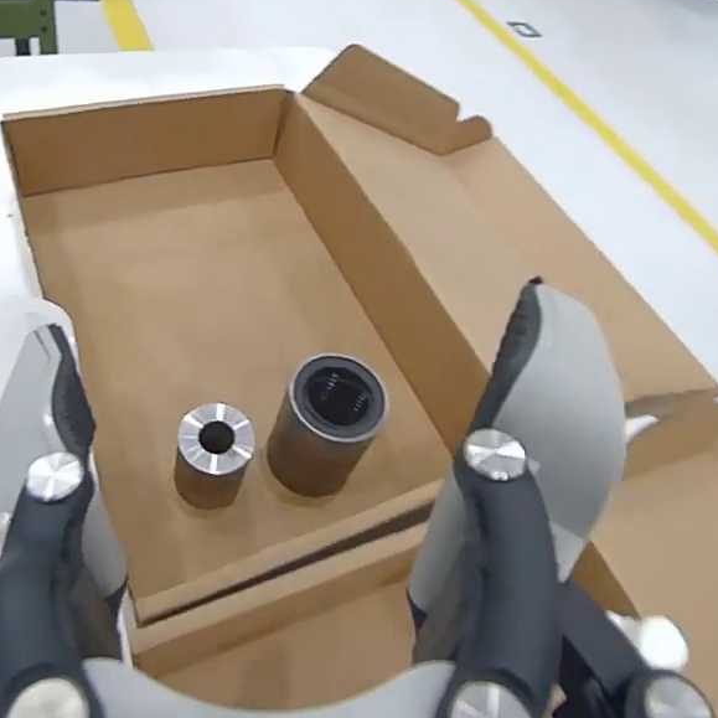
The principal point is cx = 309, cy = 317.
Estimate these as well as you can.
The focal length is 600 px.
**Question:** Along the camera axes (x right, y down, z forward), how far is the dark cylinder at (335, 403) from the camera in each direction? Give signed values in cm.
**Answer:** (2.4, 4.6, 32.1)

